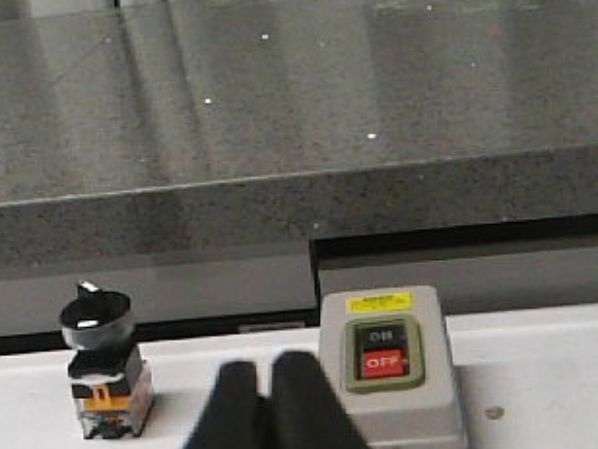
Q: How far is pixel 270,107 located from pixel 41,354?
a: 21.4 centimeters b: 9.9 centimeters
A: a: 21.4 centimeters
Q: Estimate the camera's range to pixel 556,179.
a: 49.1 centimeters b: 96.9 centimeters c: 24.8 centimeters
A: a: 49.1 centimeters
Q: how far is it pixel 564,74 to pixel 480,288
a: 16.1 centimeters b: 4.4 centimeters c: 6.8 centimeters d: 10.5 centimeters
A: a: 16.1 centimeters
Q: Distance, pixel 98,269 to pixel 556,179?
a: 25.2 centimeters b: 6.7 centimeters c: 13.0 centimeters d: 3.4 centimeters
A: a: 25.2 centimeters
Q: How far away from the viewer does pixel 270,107 sit?
a: 113.7 centimeters b: 34.7 centimeters c: 62.9 centimeters
A: c: 62.9 centimeters
Q: Depth reading at pixel 564,74?
a: 34.5 centimeters b: 60.4 centimeters
A: b: 60.4 centimeters
Q: What's the distance from my viewpoint to pixel 98,269?
a: 17.9 centimeters b: 31.0 centimeters c: 53.6 centimeters d: 10.4 centimeters
A: c: 53.6 centimeters
